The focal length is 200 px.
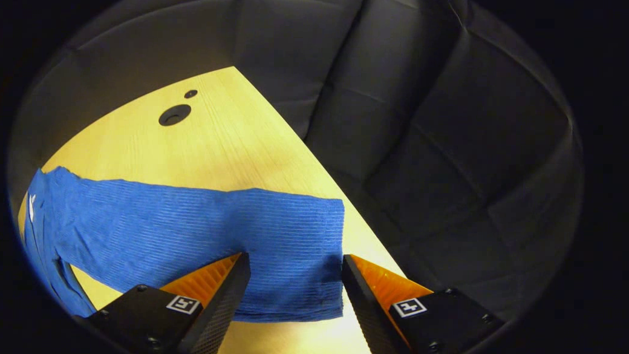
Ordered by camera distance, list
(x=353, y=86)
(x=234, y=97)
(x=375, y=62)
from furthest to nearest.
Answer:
(x=353, y=86) > (x=375, y=62) > (x=234, y=97)

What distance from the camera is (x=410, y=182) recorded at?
1.785ft

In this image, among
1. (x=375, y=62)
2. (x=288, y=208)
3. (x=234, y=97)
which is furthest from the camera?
(x=375, y=62)

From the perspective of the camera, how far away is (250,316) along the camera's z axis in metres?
0.10

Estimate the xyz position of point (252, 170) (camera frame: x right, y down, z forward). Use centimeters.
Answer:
(-6.0, -0.8, 18.1)

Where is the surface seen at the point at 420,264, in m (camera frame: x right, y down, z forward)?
(0.431, 0.382, 0.608)

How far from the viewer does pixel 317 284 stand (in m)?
0.13

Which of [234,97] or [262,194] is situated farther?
[234,97]

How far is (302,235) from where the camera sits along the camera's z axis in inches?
5.76

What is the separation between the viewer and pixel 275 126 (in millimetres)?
222

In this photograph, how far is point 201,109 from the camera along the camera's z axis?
0.738 ft

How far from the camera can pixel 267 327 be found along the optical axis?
101 mm

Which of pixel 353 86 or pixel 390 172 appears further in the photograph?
pixel 390 172

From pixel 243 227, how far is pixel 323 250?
0.07 m

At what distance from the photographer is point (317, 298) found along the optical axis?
4.67 inches

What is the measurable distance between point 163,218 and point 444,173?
600 mm

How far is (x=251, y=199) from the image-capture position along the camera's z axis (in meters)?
0.15

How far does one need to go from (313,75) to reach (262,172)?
17.26 inches

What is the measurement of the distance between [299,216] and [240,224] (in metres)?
0.05

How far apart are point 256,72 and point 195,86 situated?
0.545 feet

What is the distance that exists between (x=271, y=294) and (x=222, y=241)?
0.06 m

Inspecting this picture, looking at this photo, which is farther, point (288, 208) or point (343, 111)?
point (343, 111)

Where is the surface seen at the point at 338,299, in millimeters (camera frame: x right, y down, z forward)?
(21, 106, 121)
